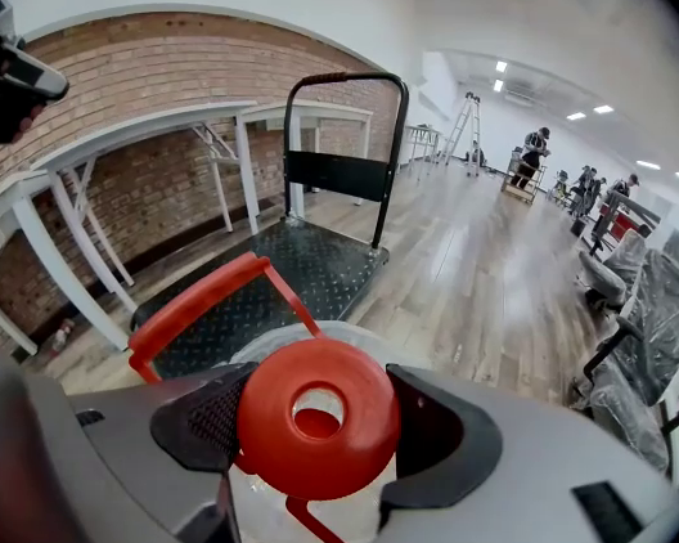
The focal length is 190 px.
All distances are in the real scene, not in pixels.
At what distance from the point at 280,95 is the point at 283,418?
1.812 metres

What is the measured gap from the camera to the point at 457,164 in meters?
4.677

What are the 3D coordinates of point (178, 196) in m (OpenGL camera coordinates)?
(-0.971, 0.469, -0.911)

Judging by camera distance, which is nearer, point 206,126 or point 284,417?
point 284,417

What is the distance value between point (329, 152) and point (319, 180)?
1.455m

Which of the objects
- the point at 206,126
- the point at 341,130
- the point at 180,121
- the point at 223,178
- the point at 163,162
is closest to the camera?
the point at 180,121

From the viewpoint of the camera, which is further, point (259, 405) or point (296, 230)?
point (296, 230)

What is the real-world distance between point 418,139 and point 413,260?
334.9cm

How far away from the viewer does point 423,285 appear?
95.8 cm

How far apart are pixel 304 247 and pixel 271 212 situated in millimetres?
859

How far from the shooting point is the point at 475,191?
2738 millimetres

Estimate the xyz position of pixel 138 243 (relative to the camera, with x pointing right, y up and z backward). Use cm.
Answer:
(-118.2, 17.1, -80.1)

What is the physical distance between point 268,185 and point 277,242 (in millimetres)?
895

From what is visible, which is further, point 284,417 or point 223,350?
point 223,350

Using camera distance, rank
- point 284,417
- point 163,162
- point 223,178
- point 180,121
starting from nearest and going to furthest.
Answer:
1. point 284,417
2. point 180,121
3. point 163,162
4. point 223,178

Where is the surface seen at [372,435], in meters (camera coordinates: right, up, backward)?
(0.014, -0.061, -0.060)

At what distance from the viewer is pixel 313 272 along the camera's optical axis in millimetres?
705

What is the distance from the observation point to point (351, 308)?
0.646 metres

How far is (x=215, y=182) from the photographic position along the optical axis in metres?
0.985

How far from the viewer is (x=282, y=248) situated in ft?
2.634

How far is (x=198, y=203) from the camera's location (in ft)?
3.432

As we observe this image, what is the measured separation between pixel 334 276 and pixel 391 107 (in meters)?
3.229

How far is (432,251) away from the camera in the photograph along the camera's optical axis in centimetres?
120.8
